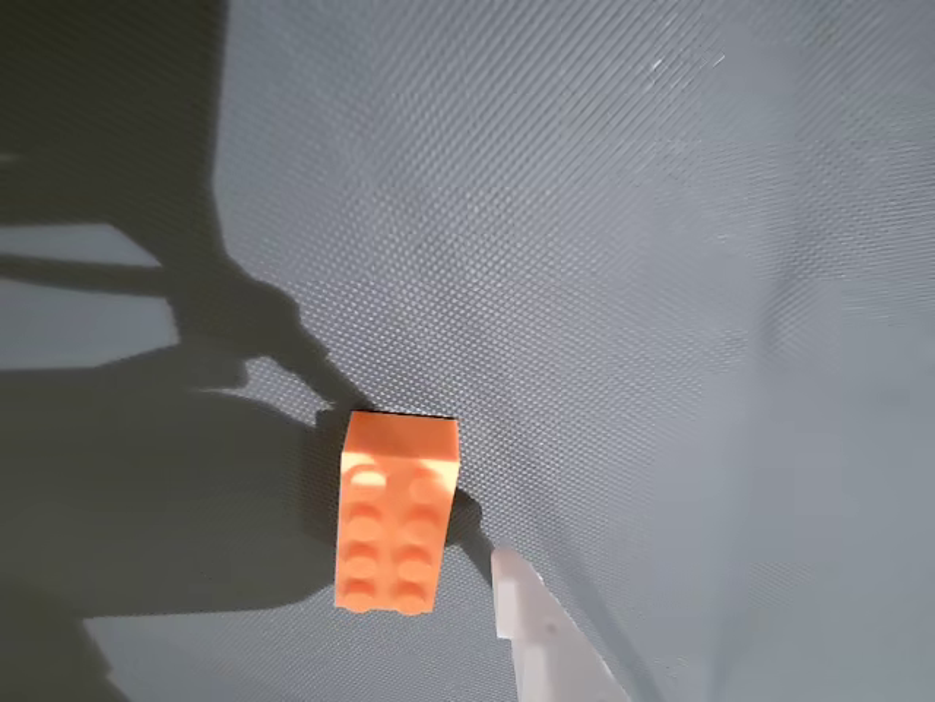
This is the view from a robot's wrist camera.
From the image, estimate how long the orange lego block really is. Answer in inches.
1.6

I want to know how far the orange lego block is from the camera. Answer in inches.
3.6

The orange lego block less wide than 2 inches? (yes/no)
yes

